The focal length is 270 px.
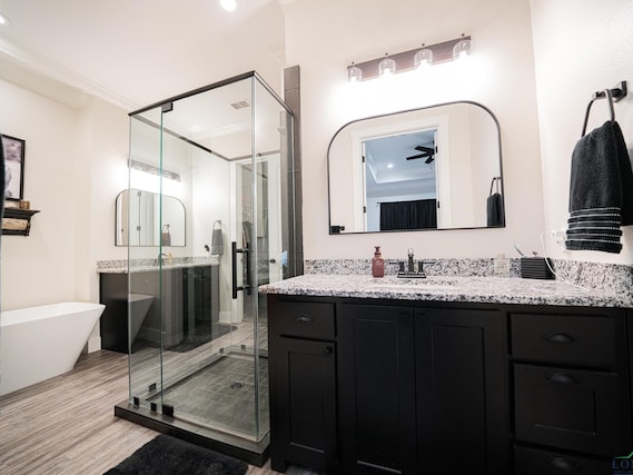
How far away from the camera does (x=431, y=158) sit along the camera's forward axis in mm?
1727

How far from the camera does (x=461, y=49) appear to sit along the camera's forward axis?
169 cm

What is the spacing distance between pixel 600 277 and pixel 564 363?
0.40m

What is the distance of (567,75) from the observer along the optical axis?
4.11ft

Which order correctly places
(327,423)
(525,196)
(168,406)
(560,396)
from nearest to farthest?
1. (560,396)
2. (327,423)
3. (525,196)
4. (168,406)

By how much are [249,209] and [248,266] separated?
42 cm

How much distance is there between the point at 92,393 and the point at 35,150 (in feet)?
8.47

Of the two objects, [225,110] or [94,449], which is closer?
[94,449]

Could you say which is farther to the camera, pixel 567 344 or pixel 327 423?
pixel 327 423

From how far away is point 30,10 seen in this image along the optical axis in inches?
86.5

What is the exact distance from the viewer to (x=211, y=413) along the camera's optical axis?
6.32ft

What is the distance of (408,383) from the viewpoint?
116cm

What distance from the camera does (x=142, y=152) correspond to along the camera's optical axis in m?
2.48

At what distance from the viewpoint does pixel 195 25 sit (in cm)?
232

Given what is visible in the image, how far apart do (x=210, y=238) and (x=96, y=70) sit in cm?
209

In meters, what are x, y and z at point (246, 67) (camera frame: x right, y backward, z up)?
(-0.72, -2.88, 1.78)

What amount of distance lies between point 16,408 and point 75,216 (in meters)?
2.03

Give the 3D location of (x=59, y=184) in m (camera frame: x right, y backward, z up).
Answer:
(-2.88, -3.21, 0.60)

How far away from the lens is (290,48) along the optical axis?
7.22ft

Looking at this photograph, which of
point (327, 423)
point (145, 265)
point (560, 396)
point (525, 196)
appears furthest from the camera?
point (145, 265)

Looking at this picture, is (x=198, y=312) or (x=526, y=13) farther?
(x=198, y=312)

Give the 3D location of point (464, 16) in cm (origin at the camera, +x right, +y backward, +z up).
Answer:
(97, -171, 144)

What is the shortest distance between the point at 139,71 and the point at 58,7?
761 mm
